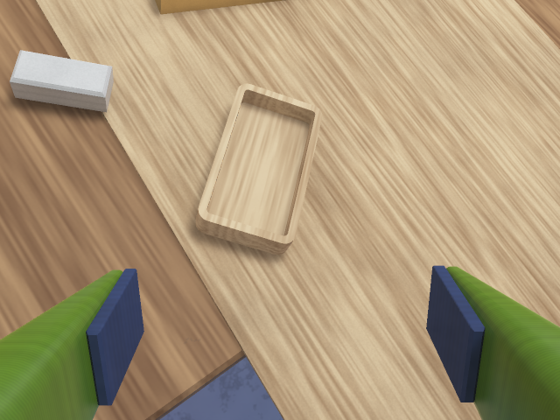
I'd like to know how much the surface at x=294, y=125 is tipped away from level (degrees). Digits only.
0
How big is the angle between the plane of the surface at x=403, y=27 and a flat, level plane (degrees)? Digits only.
0
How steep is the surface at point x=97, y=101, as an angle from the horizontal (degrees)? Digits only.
89
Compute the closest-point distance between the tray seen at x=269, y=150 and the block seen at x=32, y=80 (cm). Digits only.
5.1
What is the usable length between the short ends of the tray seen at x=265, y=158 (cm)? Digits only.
6.5
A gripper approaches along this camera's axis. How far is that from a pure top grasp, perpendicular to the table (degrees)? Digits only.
29
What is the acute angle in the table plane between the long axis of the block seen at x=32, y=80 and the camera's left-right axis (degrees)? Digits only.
2
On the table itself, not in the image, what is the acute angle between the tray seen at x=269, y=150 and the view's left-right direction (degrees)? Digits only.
78
